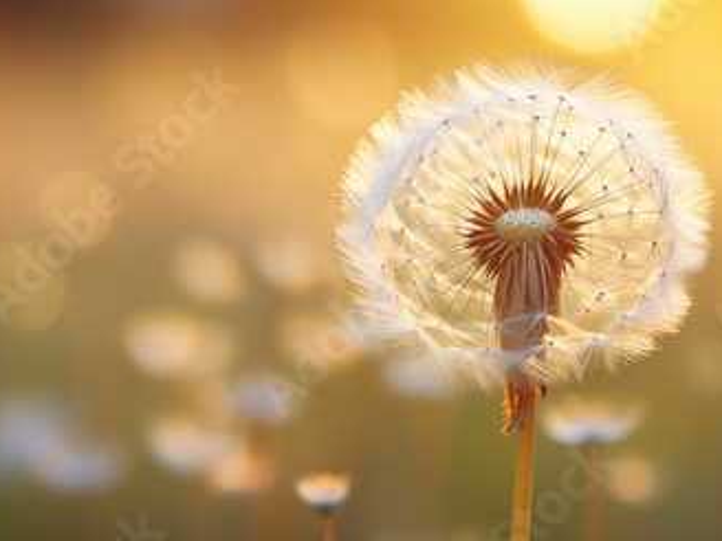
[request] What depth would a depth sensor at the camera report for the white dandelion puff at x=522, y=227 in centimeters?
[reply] 22.2 cm.
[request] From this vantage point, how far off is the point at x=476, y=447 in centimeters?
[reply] 30.0 cm.
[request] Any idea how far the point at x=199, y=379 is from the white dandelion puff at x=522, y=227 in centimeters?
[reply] 9.6 cm.
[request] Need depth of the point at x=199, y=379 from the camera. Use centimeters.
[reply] 30.1 cm.
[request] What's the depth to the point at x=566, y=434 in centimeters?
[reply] 29.6 cm.
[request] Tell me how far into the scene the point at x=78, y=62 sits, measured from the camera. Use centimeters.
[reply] 30.0 cm.
